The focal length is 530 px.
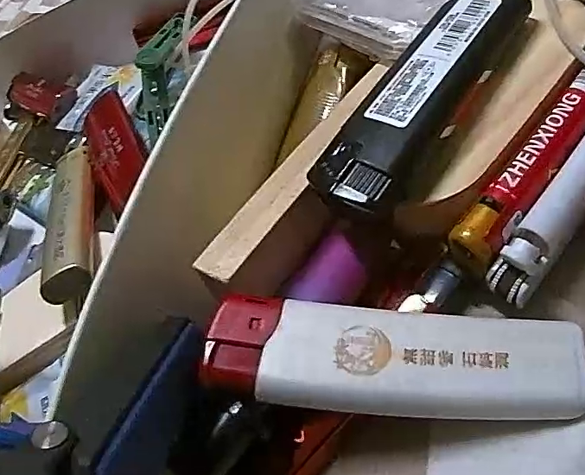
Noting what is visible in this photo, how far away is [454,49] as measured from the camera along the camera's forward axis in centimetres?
12.3

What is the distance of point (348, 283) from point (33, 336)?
0.356 ft

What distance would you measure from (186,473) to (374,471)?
4.1cm

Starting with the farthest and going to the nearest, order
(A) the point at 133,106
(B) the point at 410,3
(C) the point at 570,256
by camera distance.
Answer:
(A) the point at 133,106 > (B) the point at 410,3 > (C) the point at 570,256

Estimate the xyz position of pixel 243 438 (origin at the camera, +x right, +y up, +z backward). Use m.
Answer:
(-0.012, -0.043, -0.109)

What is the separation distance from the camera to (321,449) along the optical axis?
112 mm

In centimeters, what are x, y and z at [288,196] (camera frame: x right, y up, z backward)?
(-0.1, 1.0, -13.0)

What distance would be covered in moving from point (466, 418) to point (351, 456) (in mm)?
28

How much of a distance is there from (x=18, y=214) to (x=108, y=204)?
7.5cm

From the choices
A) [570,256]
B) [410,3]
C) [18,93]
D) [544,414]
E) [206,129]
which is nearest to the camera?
[544,414]

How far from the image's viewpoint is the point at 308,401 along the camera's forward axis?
10.3 cm

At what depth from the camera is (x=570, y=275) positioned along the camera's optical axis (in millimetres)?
113

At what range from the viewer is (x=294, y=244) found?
131 millimetres

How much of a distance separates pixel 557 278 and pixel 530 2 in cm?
7.7

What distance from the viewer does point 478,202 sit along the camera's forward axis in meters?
0.114

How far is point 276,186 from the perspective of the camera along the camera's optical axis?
13.4 cm

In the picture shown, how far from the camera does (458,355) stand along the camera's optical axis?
101 mm

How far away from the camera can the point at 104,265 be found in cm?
10.9

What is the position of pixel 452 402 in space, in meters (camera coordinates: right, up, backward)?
(0.030, -0.033, -0.098)

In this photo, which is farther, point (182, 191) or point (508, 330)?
point (182, 191)

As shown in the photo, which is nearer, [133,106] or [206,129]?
[206,129]
